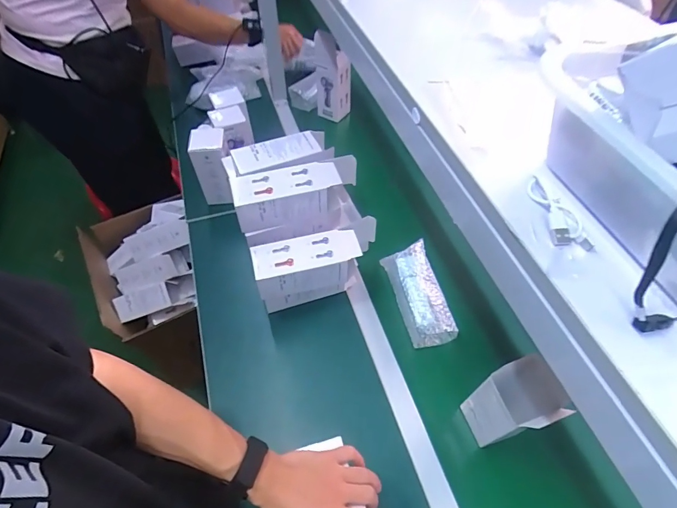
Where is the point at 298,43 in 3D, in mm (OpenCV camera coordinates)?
(-121, -632, 1185)

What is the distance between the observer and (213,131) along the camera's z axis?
875mm

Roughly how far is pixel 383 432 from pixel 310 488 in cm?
25.9

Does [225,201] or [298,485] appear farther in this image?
[225,201]

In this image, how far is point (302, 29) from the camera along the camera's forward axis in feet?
3.80

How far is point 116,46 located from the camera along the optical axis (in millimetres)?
1001

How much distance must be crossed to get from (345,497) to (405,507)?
0.24 m

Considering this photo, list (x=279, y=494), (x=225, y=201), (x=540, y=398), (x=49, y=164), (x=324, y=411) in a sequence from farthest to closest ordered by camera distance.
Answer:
(x=49, y=164) > (x=225, y=201) > (x=324, y=411) > (x=540, y=398) > (x=279, y=494)

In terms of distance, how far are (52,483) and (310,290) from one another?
51.1cm

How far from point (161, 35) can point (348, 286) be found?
3.661 feet

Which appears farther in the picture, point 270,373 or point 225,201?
point 225,201

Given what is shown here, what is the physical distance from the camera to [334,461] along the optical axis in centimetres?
46.8

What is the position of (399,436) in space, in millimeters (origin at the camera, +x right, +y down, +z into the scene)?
(103, 307, 660)

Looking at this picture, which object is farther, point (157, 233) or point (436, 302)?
point (157, 233)

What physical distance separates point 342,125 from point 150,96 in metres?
0.65

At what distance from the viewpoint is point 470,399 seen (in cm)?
63.9

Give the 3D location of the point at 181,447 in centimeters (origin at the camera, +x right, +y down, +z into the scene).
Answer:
(-16.1, 19.9, 40.4)

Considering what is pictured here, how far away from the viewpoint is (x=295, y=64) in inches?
49.37

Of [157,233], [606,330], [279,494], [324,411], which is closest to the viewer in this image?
[606,330]

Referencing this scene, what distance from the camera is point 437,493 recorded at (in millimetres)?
625

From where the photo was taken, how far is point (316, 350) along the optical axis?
759mm

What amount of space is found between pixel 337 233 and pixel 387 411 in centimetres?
32.6

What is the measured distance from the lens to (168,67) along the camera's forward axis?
1370 mm
